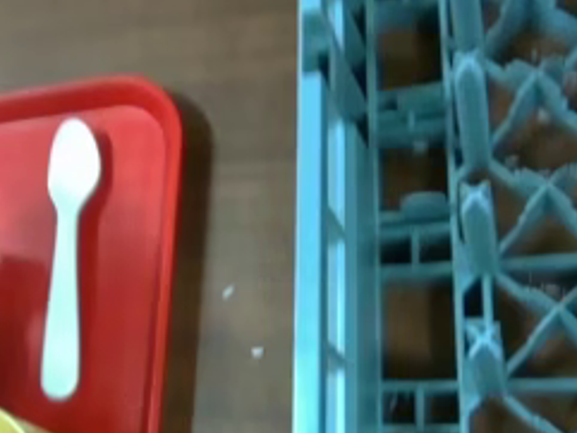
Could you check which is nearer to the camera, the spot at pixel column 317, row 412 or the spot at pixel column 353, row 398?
The spot at pixel column 317, row 412
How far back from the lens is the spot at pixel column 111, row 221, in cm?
42.4 cm
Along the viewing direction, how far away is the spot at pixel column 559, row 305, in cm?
32.9 cm
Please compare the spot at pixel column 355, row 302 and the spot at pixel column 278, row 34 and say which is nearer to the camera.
The spot at pixel column 355, row 302
